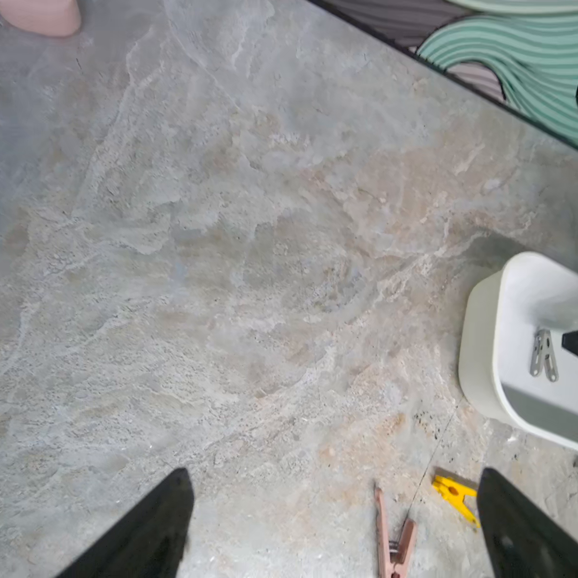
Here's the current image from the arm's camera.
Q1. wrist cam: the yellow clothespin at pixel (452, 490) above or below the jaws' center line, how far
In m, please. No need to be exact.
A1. 0.21 meters down

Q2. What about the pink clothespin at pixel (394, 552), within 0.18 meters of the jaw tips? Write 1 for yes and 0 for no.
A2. 0

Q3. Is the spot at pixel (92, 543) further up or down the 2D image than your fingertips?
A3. down

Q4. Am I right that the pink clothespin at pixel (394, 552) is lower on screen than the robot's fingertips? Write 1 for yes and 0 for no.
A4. 1

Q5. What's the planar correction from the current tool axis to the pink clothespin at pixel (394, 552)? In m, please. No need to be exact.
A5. 0.05 meters right / 0.22 meters down

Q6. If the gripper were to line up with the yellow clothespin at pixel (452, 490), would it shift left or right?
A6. right

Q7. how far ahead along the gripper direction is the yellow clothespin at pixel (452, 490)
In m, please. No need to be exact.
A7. approx. 0.13 meters

